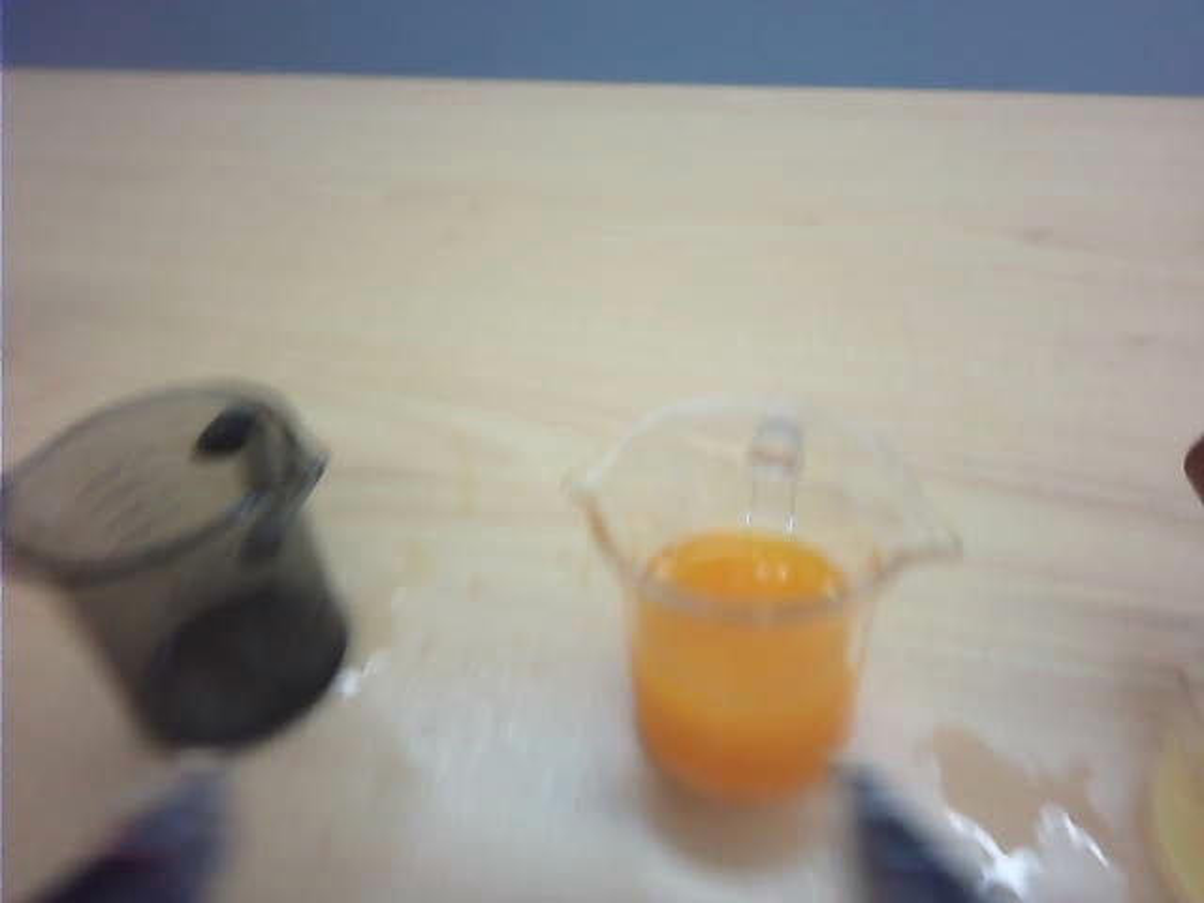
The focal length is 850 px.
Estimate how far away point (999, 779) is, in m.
0.176
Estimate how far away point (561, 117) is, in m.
0.516
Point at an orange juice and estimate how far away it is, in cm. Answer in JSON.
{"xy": [742, 695], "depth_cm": 15.5}
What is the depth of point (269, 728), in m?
0.192
